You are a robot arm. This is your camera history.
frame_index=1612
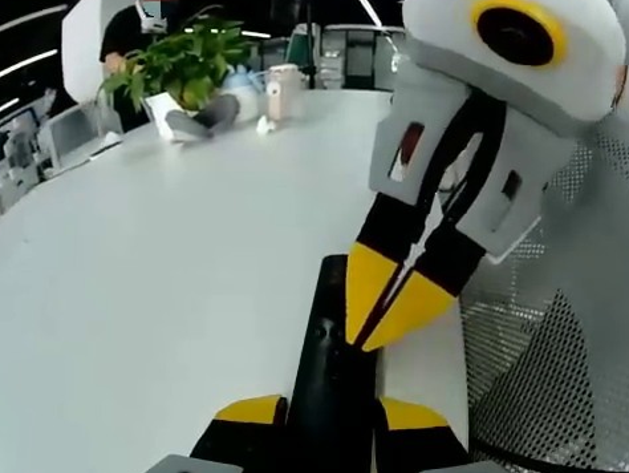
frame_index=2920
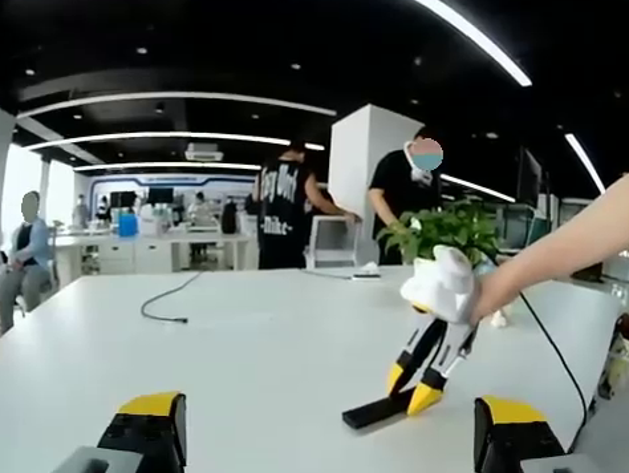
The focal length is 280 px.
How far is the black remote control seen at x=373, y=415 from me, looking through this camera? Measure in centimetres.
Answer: The camera is 27.1 centimetres from the black remote control seen at x=373, y=415.
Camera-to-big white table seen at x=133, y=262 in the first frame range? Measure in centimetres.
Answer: I'd say 22.1 centimetres.
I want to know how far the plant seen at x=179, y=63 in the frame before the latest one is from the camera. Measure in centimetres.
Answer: Roughly 47.1 centimetres.
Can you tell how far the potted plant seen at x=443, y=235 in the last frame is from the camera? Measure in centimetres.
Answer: Close to 74.5 centimetres.
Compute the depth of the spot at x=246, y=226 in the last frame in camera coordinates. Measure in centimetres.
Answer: The depth is 346.9 centimetres.
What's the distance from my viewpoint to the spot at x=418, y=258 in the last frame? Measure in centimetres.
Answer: About 79.3 centimetres.
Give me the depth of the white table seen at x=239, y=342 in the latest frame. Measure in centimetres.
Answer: Estimated at 48.0 centimetres.
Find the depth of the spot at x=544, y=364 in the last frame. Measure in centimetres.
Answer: Looks like 34.8 centimetres.
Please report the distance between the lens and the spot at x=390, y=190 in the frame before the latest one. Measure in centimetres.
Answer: Somewhere near 10.9 centimetres.
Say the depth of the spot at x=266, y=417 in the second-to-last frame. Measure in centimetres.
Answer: The depth is 8.4 centimetres.
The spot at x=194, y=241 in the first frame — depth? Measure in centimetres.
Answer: Estimated at 24.2 centimetres.
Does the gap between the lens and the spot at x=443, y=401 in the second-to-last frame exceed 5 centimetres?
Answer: Yes
